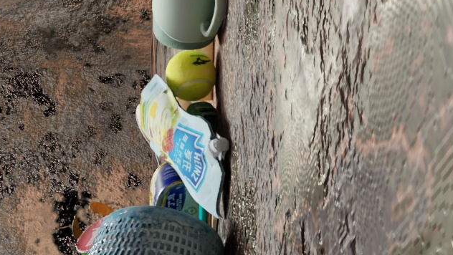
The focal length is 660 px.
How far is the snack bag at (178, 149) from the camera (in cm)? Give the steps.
Edge pixels: (155, 74), (221, 217)
Physical span: about 19.3 cm
Span in the image = sqrt((221 - 155)^2 + (217 - 74)^2) = 157 px
Depth = focal length * physical span / span in the image = 660 * 19.3 / 157 = 81.1 cm
